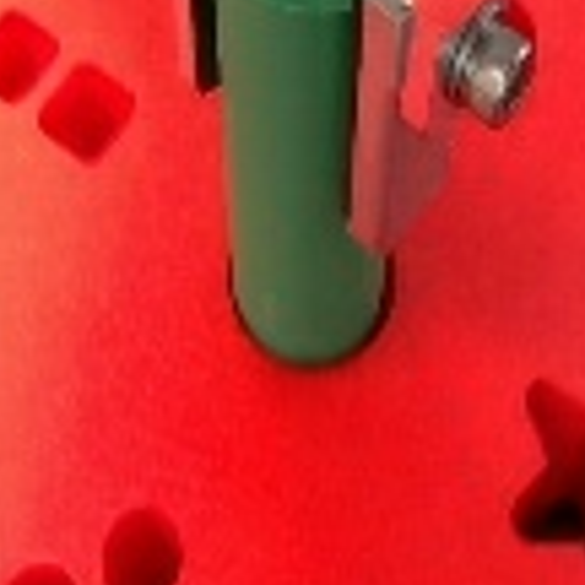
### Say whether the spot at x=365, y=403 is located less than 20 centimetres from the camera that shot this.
Yes.

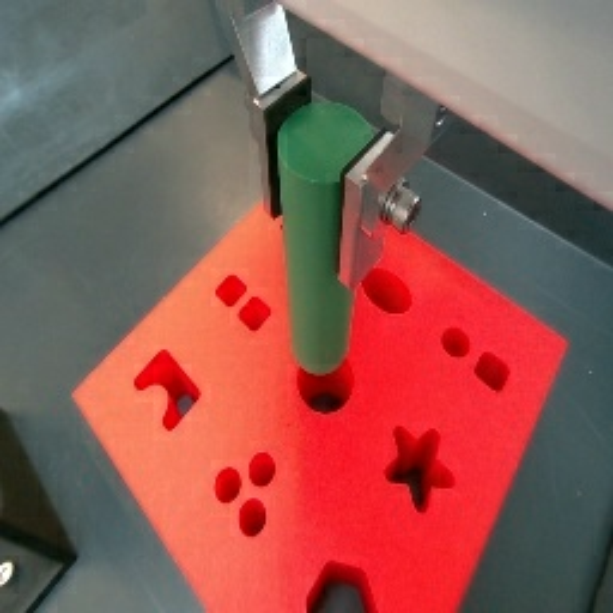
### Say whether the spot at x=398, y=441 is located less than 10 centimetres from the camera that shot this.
No.

